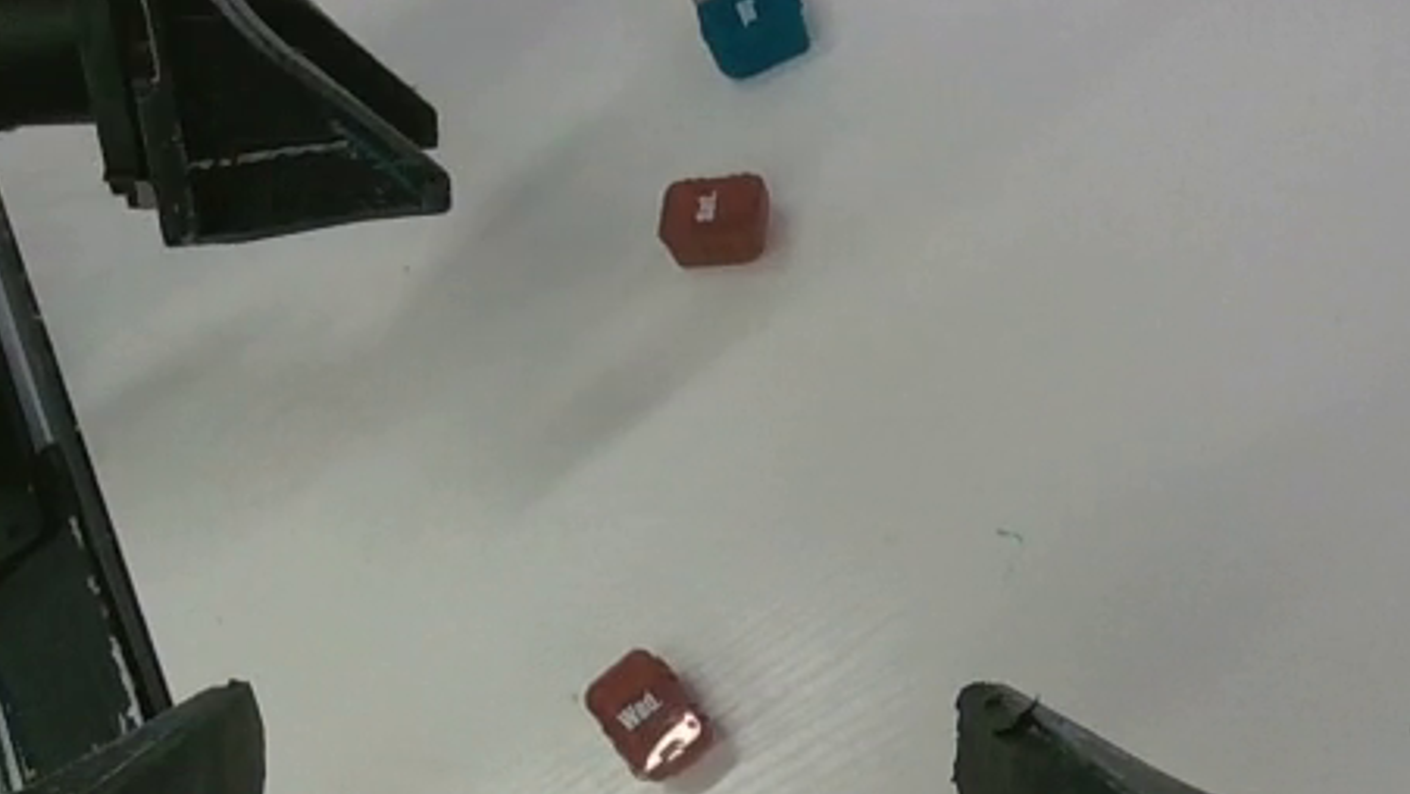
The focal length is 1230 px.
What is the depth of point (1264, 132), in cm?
41.5
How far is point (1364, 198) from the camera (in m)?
0.395
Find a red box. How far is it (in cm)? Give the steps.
Location: (717, 220)
Edge pixels: (660, 225), (766, 216)
Size in the image = √((766 - 660)² + (225 - 216)²) = 106 px
Physical size ≈ 4.1 cm
Distance = focal length × physical size / size in the image = 1230 × 4.1 / 106 = 47.6 cm
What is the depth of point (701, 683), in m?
0.420
